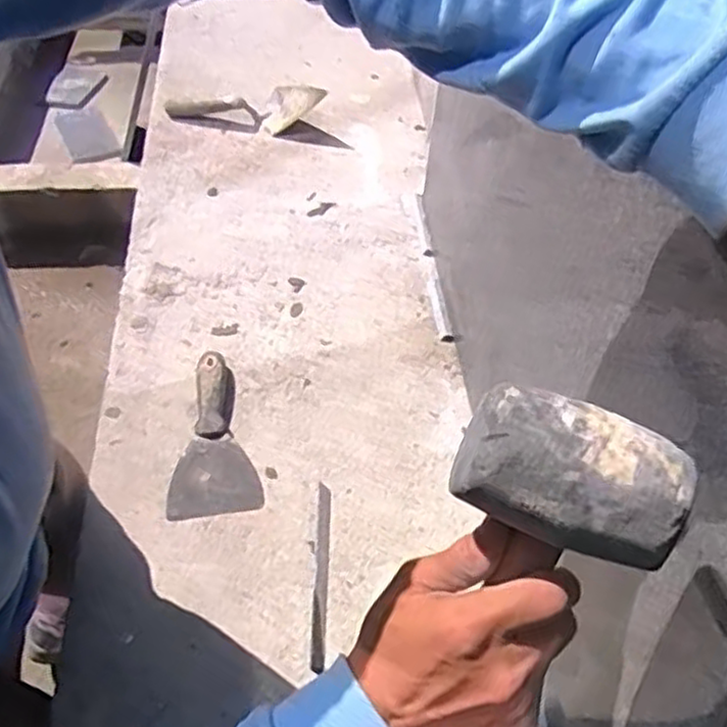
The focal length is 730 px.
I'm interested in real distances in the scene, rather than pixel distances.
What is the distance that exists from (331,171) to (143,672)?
2.559ft

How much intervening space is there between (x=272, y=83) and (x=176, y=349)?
0.68 meters

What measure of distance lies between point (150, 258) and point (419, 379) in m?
0.42

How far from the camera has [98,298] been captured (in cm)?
208.5

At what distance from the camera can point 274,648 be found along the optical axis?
66.4 centimetres

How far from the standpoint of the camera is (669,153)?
25.9 cm

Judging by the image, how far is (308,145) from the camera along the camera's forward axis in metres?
1.19

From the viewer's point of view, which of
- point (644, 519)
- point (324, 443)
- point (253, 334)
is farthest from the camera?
point (253, 334)

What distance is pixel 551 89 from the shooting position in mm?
281

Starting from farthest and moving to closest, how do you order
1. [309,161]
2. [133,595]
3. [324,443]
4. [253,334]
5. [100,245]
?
[100,245], [309,161], [253,334], [324,443], [133,595]

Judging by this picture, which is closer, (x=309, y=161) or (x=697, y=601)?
(x=697, y=601)

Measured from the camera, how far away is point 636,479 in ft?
0.97

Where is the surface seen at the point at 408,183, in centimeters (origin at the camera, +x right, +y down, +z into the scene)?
(7.1, -28.0, 113.0)

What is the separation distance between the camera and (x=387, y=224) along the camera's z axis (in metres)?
1.07

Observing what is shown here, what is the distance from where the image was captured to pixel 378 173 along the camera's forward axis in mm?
1147

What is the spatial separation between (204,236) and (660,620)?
2.655 ft

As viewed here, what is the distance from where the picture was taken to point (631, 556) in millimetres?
306

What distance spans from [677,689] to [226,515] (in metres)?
0.46

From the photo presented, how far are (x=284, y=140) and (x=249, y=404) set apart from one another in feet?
1.79

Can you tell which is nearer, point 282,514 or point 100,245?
point 282,514

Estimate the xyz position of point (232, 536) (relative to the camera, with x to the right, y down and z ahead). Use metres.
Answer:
(-0.133, 0.175, 0.737)

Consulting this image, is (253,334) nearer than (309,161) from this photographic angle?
Yes

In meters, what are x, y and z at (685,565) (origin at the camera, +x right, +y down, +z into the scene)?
(0.171, 0.107, 0.386)
